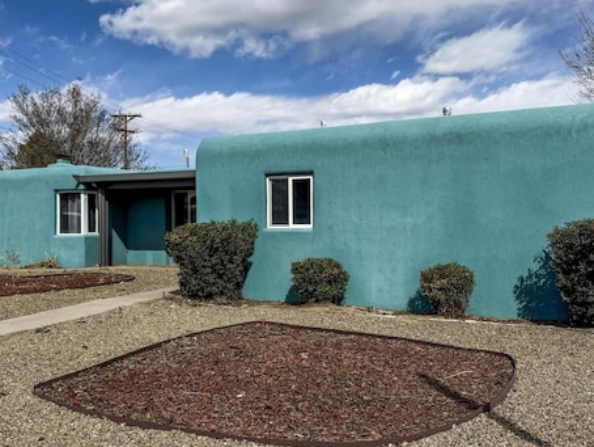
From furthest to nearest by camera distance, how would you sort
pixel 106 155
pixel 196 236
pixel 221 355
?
pixel 106 155 > pixel 196 236 > pixel 221 355

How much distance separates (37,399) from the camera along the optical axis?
518 centimetres

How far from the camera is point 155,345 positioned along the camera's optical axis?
721 cm

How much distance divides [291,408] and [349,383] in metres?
0.92

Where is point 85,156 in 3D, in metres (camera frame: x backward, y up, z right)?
(-36.88, 4.17, -13.22)

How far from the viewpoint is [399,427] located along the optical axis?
4.59 m

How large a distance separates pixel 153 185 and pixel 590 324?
1177 cm

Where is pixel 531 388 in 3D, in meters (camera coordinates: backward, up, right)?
(-5.68, -1.49, 2.12)

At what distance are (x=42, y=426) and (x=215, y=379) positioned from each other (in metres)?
1.76

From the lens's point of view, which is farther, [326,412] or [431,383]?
[431,383]

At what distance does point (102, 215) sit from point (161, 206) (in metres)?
1.79

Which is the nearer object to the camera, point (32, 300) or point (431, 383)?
point (431, 383)

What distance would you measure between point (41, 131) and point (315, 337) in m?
32.8

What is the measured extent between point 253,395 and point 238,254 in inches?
219

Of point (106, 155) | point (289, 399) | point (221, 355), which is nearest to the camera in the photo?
point (289, 399)

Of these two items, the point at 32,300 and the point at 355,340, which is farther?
the point at 32,300

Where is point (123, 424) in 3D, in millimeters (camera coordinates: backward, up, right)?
(-4580, -1540, -1334)

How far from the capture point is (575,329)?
849 centimetres

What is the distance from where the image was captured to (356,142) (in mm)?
10673

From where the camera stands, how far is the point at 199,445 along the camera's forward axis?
421 cm

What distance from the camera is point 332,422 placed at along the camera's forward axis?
15.4 feet

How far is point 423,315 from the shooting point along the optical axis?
32.6 feet

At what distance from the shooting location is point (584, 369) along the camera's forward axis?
6.38 metres
